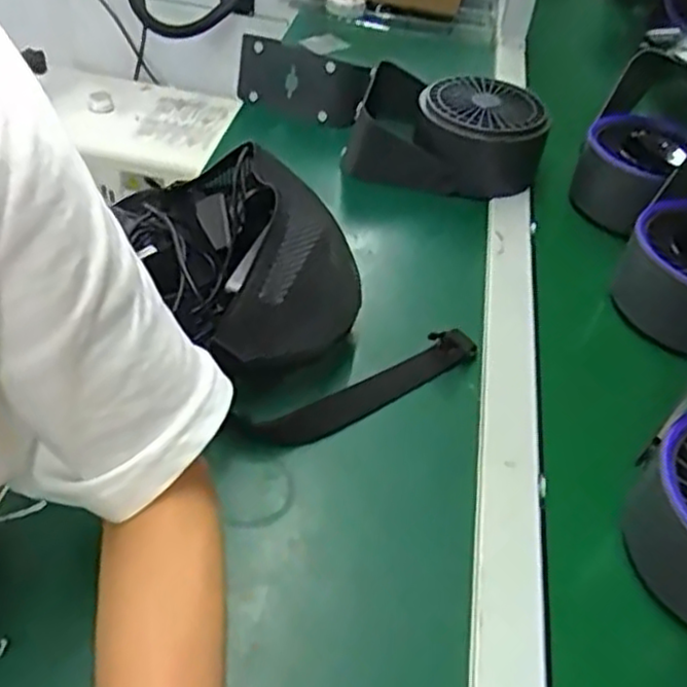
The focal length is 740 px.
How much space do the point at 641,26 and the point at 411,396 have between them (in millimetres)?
971

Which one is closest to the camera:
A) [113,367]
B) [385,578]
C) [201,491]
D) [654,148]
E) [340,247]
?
[113,367]

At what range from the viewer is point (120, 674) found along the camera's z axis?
0.326 metres

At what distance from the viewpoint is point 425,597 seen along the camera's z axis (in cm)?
45.1

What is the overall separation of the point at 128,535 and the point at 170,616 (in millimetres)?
59

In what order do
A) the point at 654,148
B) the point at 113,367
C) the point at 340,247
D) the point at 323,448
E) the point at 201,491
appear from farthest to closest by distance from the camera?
the point at 654,148 → the point at 340,247 → the point at 323,448 → the point at 201,491 → the point at 113,367

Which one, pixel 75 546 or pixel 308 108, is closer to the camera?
pixel 75 546

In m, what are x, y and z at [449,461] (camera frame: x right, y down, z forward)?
(0.076, 0.084, 0.530)

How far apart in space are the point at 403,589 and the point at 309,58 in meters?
0.631

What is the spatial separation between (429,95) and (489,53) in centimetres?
36.2

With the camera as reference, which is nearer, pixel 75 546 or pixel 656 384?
pixel 75 546

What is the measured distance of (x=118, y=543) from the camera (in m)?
0.381

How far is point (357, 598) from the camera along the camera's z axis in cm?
44.7

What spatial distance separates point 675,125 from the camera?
85.8 cm

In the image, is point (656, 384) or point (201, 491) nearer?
point (201, 491)

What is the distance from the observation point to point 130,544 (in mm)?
374

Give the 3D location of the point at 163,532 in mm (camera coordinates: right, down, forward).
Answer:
(-89, 93, 367)

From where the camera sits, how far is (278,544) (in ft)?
1.521

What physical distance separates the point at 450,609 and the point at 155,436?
21.1 centimetres

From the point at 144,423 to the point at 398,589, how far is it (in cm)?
19.5

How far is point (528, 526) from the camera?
1.625 ft

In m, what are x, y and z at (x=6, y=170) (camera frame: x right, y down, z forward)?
(-0.124, -0.064, 0.273)

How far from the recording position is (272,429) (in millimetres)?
543
